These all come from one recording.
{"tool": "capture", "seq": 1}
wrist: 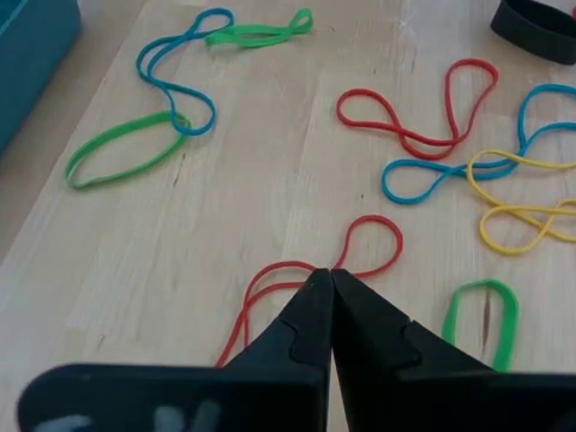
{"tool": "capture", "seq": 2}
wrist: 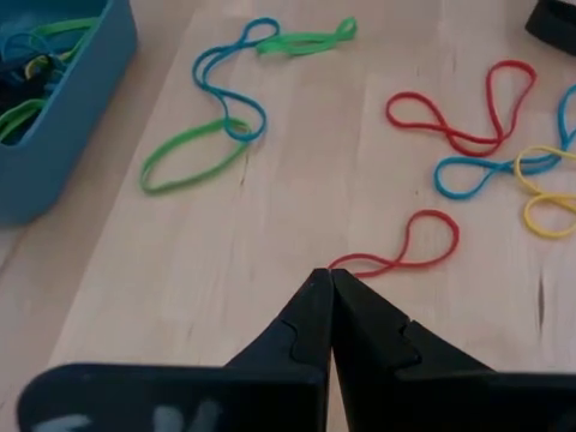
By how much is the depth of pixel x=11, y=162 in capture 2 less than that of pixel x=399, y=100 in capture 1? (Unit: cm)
5 cm.
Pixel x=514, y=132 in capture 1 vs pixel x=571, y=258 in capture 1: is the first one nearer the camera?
Nope.
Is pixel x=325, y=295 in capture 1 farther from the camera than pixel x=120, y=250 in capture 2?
Nope.
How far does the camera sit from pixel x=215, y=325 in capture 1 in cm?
18 cm.
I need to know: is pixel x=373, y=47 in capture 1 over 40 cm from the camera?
Nope.
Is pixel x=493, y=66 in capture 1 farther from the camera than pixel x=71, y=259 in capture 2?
Yep.
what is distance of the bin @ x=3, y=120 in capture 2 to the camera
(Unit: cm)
24 cm.
